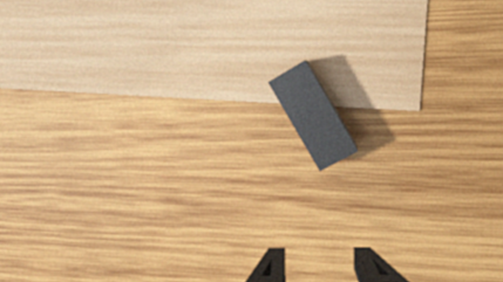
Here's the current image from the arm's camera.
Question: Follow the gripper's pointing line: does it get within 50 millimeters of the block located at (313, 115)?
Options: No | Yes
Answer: Yes

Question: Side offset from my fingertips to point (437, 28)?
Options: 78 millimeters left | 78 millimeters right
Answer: 78 millimeters right

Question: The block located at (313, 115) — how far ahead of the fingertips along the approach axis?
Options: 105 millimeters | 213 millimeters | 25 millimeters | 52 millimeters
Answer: 105 millimeters

